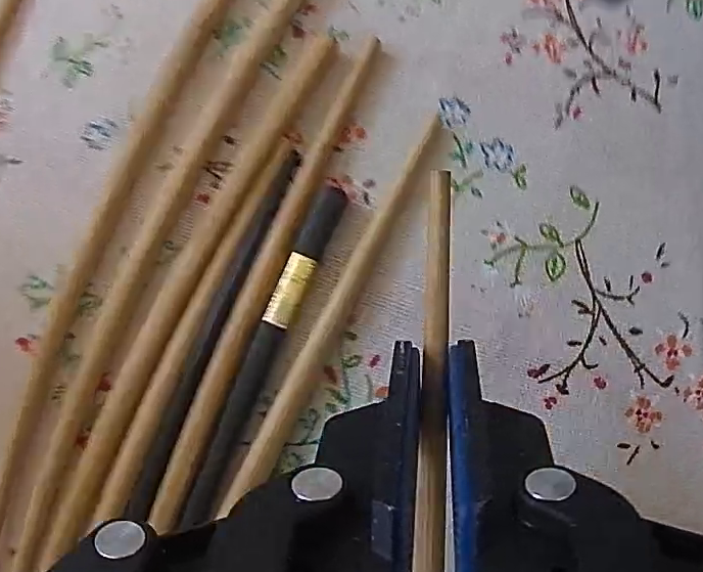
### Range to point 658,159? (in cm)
17.5

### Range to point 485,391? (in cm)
16.4

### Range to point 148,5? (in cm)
19.6

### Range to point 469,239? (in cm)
17.3

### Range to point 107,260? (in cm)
17.7

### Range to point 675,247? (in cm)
16.9

